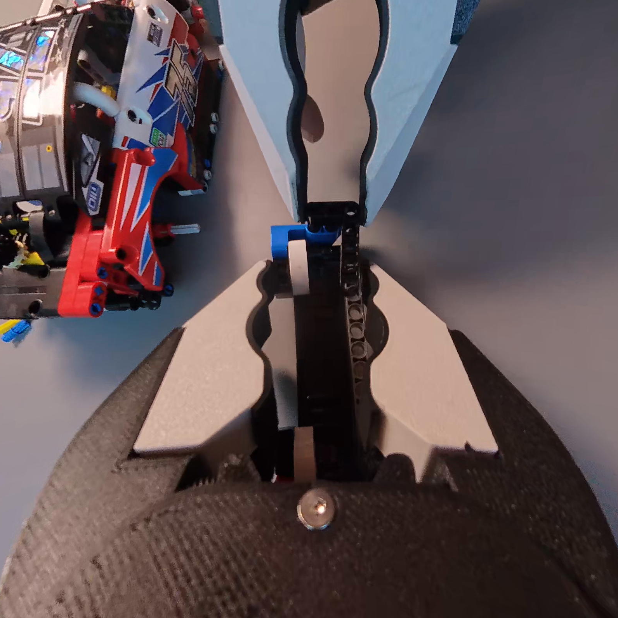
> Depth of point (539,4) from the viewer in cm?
15.7 centimeters
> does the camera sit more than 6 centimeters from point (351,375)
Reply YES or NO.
YES
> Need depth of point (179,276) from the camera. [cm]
18.2 centimeters
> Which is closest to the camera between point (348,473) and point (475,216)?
point (348,473)
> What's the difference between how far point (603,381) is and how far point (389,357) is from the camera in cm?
3.9 centimeters
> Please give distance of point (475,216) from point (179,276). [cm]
16.1 centimeters
